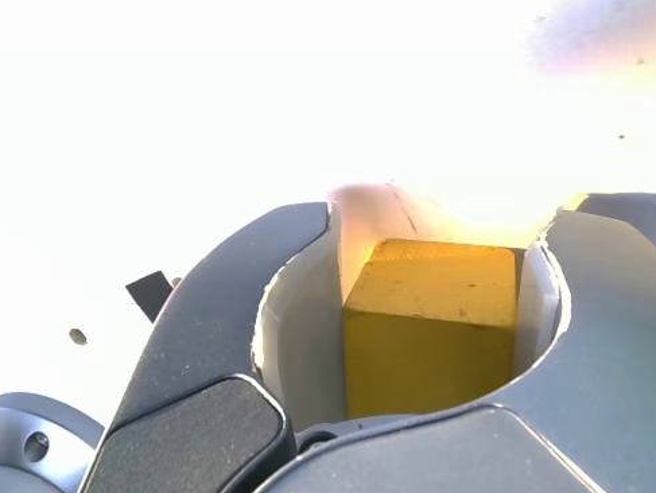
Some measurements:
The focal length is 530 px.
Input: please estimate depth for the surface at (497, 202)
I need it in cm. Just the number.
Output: 14.6
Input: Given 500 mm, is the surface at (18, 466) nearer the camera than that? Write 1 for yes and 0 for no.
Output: 1
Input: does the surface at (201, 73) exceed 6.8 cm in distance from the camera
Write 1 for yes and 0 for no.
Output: 1
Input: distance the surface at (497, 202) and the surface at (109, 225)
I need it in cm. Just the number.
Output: 13.3
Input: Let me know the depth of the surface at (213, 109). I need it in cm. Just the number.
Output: 15.8
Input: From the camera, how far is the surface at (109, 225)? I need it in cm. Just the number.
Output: 19.0
